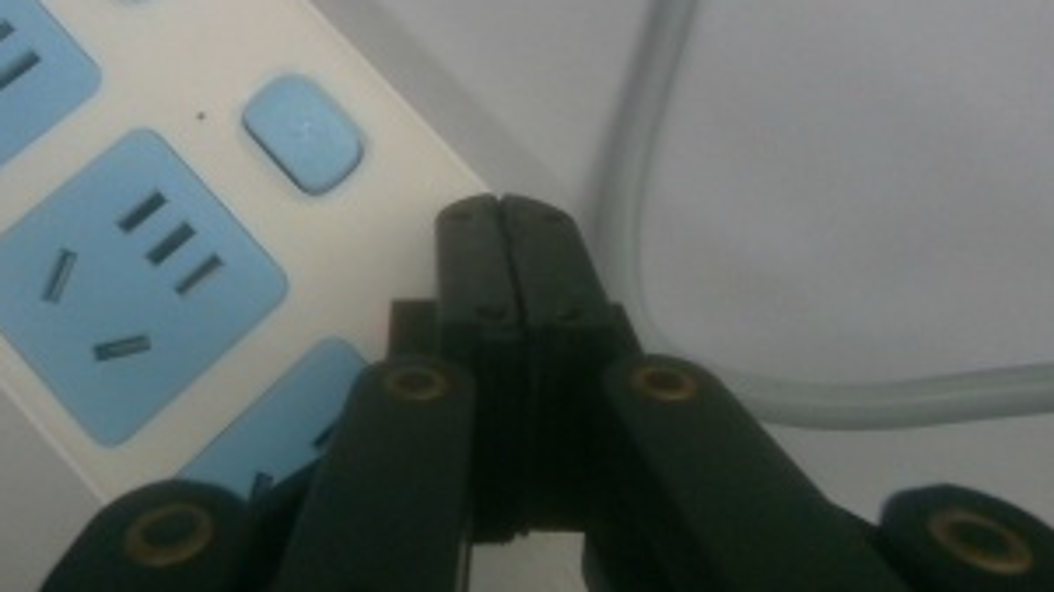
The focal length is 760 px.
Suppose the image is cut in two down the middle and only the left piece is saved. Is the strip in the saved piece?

yes

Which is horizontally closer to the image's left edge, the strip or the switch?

the strip

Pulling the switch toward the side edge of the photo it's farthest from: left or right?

right

